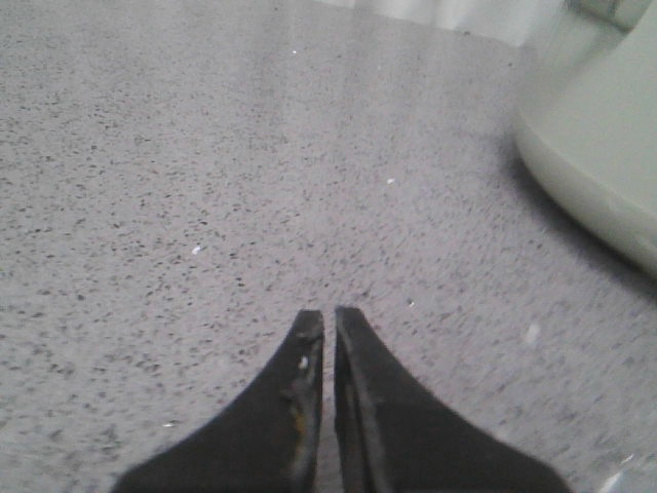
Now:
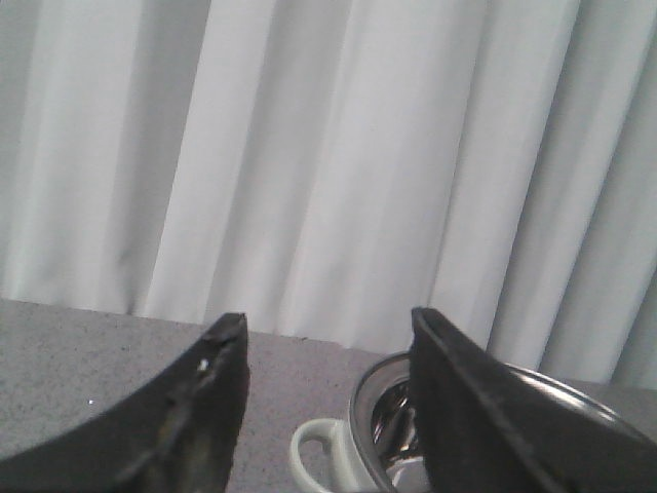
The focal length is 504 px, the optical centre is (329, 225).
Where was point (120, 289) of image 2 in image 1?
out of view
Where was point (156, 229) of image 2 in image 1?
out of view
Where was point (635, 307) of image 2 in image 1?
out of view
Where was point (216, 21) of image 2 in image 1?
out of view
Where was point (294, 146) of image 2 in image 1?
out of view
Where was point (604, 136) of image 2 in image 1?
out of view
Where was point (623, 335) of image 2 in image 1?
out of view
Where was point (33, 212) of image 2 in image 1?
out of view
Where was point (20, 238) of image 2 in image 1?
out of view
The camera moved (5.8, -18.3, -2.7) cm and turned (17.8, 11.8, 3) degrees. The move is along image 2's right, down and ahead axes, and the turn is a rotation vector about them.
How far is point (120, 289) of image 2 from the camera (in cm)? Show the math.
In image 1: out of view, so can't triangulate
Depth ~ 65.3 cm
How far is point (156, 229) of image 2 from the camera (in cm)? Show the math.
In image 1: out of view, so can't triangulate
Depth ~ 66.0 cm
